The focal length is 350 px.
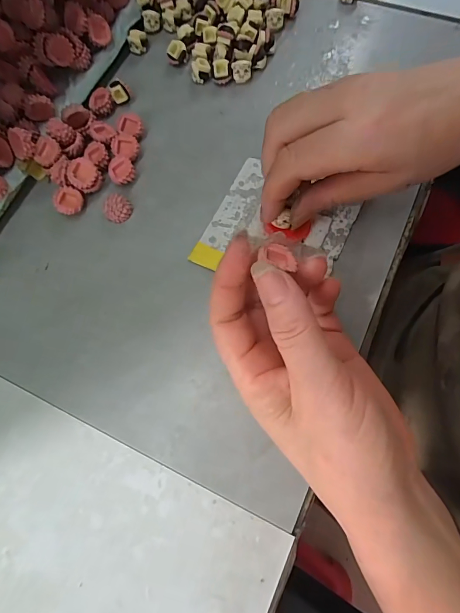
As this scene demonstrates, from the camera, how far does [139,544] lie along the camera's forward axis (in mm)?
193

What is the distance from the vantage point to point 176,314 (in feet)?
0.754

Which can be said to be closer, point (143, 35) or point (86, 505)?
point (86, 505)

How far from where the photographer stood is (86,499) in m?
0.199

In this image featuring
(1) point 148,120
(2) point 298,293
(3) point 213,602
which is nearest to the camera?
(2) point 298,293

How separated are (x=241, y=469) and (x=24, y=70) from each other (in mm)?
317

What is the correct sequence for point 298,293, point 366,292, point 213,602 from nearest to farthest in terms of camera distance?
point 298,293 < point 213,602 < point 366,292

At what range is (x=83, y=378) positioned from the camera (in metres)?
0.222

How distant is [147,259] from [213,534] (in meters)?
0.172

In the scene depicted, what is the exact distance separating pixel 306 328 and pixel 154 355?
110 millimetres

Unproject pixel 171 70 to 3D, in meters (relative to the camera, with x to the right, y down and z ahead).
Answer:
(-0.049, -0.200, 0.299)

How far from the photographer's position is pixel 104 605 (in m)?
0.185

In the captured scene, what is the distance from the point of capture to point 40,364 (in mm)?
225

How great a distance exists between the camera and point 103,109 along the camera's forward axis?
0.277 meters

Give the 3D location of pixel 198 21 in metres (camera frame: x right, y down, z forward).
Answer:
(-0.026, -0.234, 0.289)

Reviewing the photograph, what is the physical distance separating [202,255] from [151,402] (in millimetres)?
101

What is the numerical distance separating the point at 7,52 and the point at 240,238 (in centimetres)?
24.8

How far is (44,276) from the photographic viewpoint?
9.64 inches

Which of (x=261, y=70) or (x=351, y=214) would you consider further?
(x=261, y=70)

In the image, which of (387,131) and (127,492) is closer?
(387,131)

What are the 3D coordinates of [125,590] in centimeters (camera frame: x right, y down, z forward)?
(-5.5, 15.1, 18.7)

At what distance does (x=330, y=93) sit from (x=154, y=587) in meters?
0.275

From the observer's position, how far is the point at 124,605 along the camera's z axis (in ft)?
0.607
